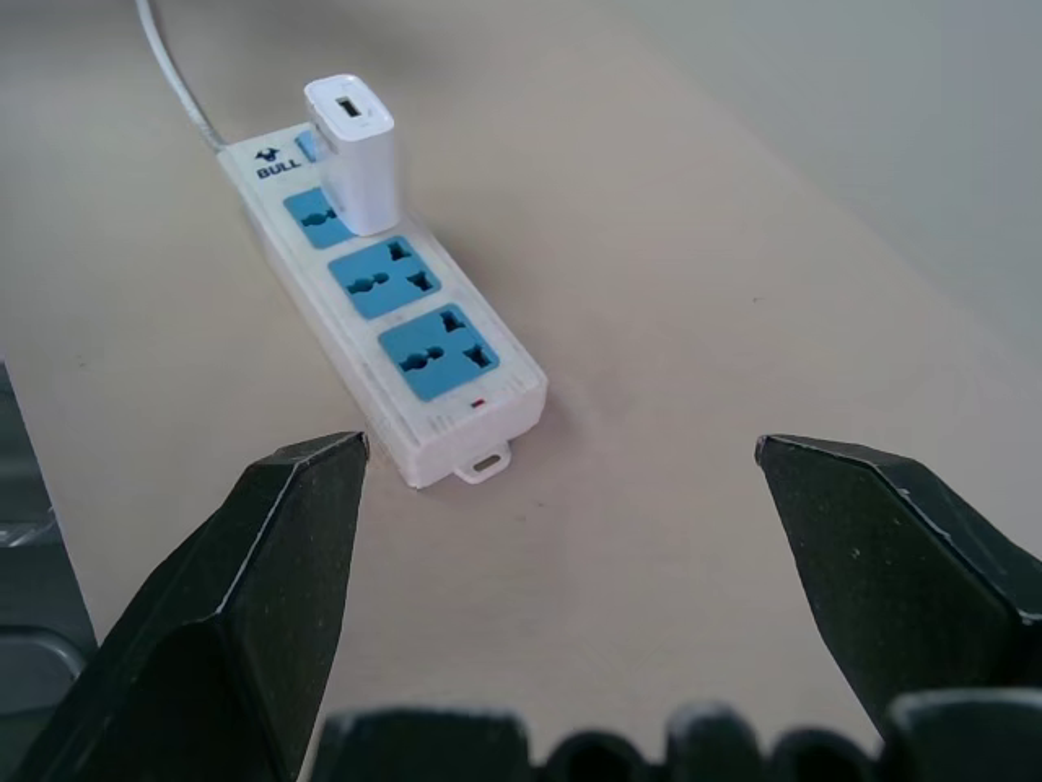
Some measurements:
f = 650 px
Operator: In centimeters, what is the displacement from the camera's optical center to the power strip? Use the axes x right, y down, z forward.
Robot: (-2.6, -0.5, 22.8)
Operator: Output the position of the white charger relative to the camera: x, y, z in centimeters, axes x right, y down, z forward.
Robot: (-5.7, -9.6, 22.8)
